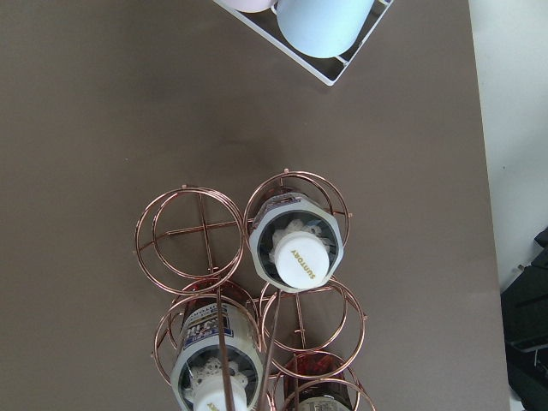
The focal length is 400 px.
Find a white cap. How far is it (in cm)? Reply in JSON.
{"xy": [301, 259], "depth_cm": 23.6}
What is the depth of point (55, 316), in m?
0.432
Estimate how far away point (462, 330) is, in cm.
45.5
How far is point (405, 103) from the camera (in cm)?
44.0
